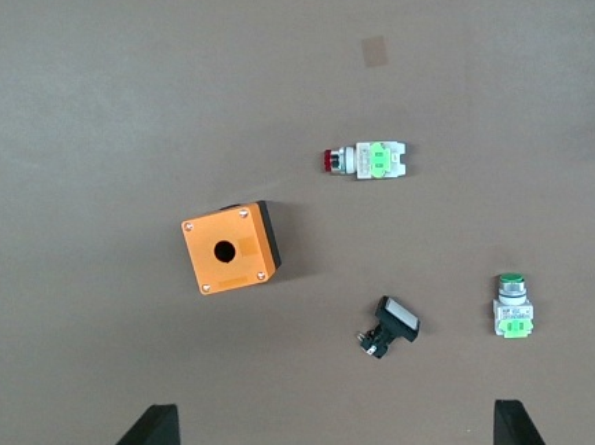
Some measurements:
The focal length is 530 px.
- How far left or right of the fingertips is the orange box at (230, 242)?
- 5.1 in to the left
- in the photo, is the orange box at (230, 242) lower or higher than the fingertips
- Higher
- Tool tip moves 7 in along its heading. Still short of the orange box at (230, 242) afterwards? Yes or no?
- Yes
